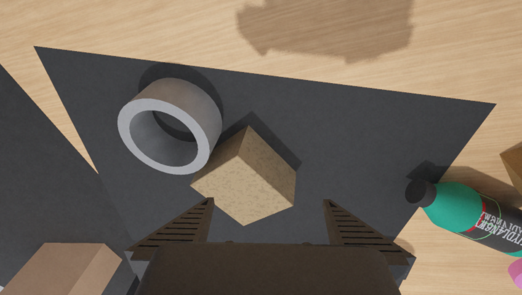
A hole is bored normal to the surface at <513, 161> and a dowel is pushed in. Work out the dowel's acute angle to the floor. 0 degrees
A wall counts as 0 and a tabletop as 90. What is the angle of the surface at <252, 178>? 90 degrees
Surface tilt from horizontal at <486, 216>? 45 degrees
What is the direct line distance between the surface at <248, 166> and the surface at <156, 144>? 5.0 inches
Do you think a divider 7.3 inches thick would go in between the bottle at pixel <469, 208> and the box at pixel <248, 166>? no
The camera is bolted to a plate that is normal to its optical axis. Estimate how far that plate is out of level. 40 degrees
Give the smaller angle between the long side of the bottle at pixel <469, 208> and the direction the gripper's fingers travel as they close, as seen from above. 22 degrees
